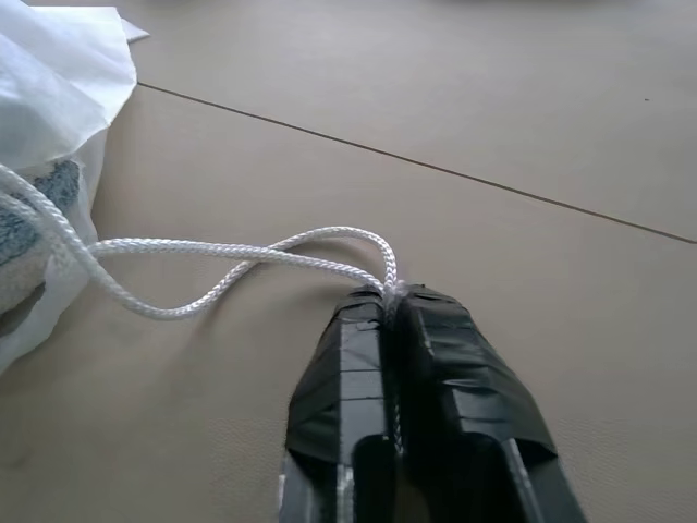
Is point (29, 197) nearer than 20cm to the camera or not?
Yep.
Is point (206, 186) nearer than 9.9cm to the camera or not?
Nope.
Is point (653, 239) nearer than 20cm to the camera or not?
Yep.
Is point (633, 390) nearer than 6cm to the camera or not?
Nope.
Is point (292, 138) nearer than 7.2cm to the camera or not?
Nope.
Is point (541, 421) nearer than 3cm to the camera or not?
Nope.
